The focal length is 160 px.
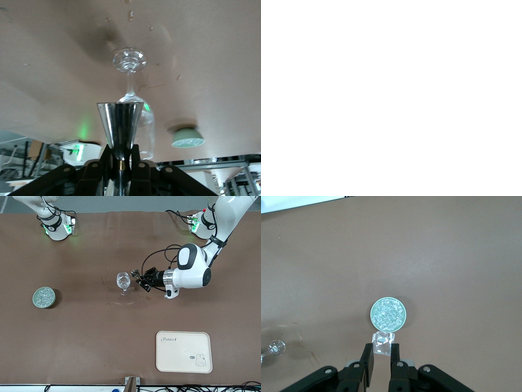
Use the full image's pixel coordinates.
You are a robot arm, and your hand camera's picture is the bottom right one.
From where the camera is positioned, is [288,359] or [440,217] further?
[288,359]

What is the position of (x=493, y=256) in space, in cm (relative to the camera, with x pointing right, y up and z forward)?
(40.3, 15.1, 62.3)

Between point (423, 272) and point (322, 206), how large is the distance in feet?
1.584

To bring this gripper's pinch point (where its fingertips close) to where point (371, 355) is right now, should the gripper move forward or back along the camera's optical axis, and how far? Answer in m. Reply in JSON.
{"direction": "back", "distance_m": 0.023}

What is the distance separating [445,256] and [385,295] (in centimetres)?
28.6

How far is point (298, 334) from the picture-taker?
655 mm

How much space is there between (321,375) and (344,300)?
560 millimetres

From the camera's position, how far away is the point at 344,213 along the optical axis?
0.623 m

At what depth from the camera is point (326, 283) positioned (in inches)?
25.20

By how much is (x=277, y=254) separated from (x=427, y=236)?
61.3cm

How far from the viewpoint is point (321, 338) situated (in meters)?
0.654

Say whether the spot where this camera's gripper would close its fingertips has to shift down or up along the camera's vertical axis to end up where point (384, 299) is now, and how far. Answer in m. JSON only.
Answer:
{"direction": "up", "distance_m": 0.040}

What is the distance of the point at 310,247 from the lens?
0.633 m

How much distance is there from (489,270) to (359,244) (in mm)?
530

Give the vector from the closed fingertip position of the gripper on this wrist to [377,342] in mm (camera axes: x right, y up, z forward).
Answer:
(-5, 8, 6)

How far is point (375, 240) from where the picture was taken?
24.70 inches

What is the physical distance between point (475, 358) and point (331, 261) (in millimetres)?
712

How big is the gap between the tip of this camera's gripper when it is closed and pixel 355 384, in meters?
0.075

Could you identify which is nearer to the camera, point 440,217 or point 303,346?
point 440,217

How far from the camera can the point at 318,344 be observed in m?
0.656

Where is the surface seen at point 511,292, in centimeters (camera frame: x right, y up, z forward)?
(47.8, 1.0, 62.9)

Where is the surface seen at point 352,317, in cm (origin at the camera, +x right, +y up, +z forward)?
(-16.5, -9.5, 64.7)

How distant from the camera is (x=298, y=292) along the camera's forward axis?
64.4 centimetres

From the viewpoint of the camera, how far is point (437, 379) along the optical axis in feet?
0.320
